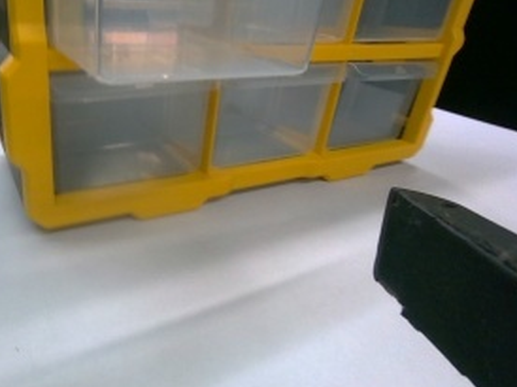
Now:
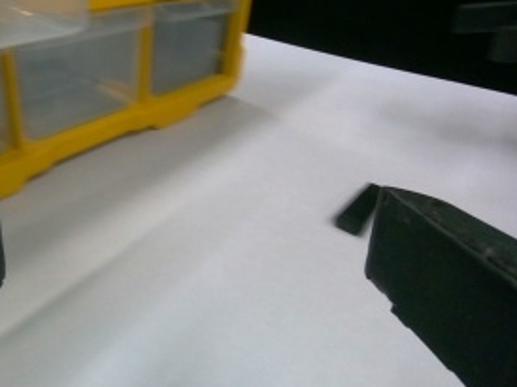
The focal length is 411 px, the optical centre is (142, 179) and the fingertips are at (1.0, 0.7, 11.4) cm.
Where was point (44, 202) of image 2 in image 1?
[218, 223]
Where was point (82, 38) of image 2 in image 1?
[281, 84]
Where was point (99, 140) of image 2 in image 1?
[271, 180]
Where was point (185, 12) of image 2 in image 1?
[377, 73]
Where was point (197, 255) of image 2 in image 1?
[366, 300]
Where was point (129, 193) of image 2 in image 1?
[298, 231]
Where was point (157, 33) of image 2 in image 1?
[344, 90]
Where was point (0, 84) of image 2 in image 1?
[204, 114]
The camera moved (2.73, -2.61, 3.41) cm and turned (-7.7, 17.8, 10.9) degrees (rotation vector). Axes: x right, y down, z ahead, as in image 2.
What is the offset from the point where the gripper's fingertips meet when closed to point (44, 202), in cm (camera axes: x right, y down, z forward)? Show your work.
Same point in image 1: (218, 223)
Lens distortion: small
With the camera's turn undone = (218, 223) rotated by (7.7, -17.8, -10.9) degrees = (91, 165)
Disparity in x = 91 - 44 = 47 px
Pixels from centre = 91 - 142 = -51 px
Depth = (focal length × move right - pixels from centre × move ahead) / disparity = (411 × 2.73 - (-51) × 3.41) / 47 = (1122.03 - (-173.91)) / 47 = 1295.94 / 47 = 27.6 cm
Right of the camera = (x - centre x) × depth / focal length = (44 - 142) × 27.6 / 411 = -6.6 cm
Down from the camera = (y - centre y) × depth / focal length = (202 - 179) × 27.6 / 411 = 1.5 cm
From the fingertips = (right, down, depth) - fingertips = (-6.6, 1.5, 27.6) - (1.0, 0.7, 11.4) = (-7.6, 0.8, 16.2) cm
Between the fingers? no
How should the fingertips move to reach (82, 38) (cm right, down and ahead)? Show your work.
Same point in image 1: (281, 84)
Lens distortion: small
With the camera's turn undone = (281, 84) rotated by (7.7, -17.8, -10.9) degrees = (127, 17)
Disparity in x = 127 - 82 = 45 px
Pixels from centre = 127 - 142 = -15 px
Depth = (focal length × move right - pixels from centre × move ahead) / disparity = (411 × 2.73 - (-15) × 3.41) / 45 = (1122.03 - (-51.15)) / 45 = 1173.18 / 45 = 26.1 cm
Right of the camera = (x - centre x) × depth / focal length = (82 - 142) × 26.1 / 411 = -3.8 cm
Down from the camera = (y - centre y) × depth / focal length = (38 - 179) × 26.1 / 411 = -9.0 cm
From the fingertips = (right, down, depth) - fingertips = (-3.8, -9.0, 26.1) - (1.0, 0.7, 11.4) = (-4.8, -9.7, 14.7) cm
Between the fingers? no
